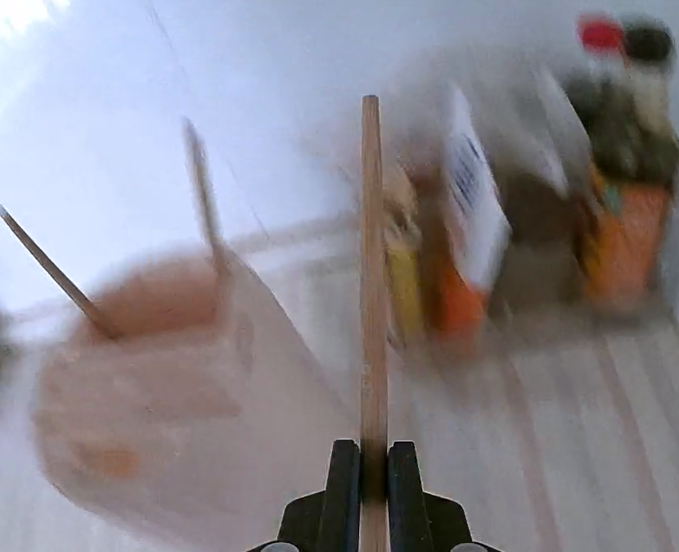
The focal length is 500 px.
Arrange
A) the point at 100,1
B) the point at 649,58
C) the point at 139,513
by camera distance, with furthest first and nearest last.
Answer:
1. the point at 100,1
2. the point at 649,58
3. the point at 139,513

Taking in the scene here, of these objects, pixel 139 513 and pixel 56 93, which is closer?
pixel 139 513

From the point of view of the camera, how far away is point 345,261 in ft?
1.659

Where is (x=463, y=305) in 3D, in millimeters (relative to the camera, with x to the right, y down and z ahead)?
(84, 19, 337)

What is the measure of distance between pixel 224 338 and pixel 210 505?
0.241 ft

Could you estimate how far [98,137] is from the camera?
39.3 cm

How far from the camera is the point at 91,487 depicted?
0.607 feet

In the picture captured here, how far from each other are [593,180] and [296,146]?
0.785 feet

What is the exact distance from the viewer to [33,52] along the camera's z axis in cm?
32.3

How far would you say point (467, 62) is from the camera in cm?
36.0

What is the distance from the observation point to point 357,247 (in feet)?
1.628

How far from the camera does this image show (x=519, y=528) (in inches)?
11.77

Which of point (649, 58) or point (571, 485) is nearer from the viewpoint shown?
point (649, 58)

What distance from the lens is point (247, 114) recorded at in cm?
39.3

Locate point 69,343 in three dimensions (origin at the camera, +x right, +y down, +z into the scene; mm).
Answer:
(-148, 33, 248)

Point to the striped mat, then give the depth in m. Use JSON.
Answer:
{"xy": [613, 467], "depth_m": 0.305}

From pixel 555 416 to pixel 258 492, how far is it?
24.1 cm

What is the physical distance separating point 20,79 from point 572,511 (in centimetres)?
54.2
